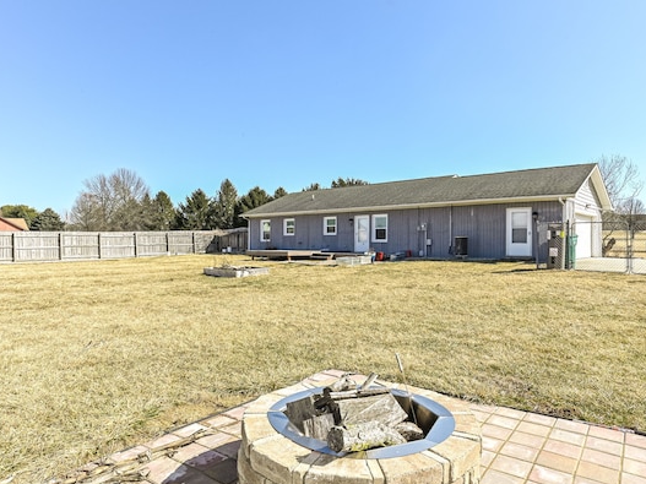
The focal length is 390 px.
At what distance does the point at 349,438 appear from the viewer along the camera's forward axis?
1.53 meters

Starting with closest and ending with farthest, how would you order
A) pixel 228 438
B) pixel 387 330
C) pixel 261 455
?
pixel 261 455, pixel 228 438, pixel 387 330

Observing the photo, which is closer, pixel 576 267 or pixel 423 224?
pixel 576 267

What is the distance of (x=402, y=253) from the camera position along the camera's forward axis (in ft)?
56.9

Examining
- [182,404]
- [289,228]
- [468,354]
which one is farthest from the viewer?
[289,228]

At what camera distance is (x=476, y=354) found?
413cm

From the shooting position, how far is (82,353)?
14.7 feet

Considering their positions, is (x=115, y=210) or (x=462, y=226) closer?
(x=462, y=226)

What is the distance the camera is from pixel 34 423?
9.15ft

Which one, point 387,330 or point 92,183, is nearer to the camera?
point 387,330

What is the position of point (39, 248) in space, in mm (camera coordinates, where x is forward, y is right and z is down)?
(20702, -14764, 324)

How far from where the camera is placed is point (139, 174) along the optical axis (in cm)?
3744

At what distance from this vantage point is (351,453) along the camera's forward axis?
1.46m

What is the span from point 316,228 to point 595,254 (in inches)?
518

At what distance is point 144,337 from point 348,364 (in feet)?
9.46

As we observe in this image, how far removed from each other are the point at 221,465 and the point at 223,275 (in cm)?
979

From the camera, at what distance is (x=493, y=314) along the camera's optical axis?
20.0 feet

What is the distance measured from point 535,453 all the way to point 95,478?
8.13 feet

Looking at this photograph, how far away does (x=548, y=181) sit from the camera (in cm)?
1478

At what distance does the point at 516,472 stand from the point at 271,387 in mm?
1975

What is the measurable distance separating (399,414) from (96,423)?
2203 millimetres

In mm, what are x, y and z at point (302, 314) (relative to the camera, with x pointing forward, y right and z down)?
(6349, -331, 1188)

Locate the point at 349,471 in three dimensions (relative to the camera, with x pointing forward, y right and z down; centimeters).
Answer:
(134, 10, 80)
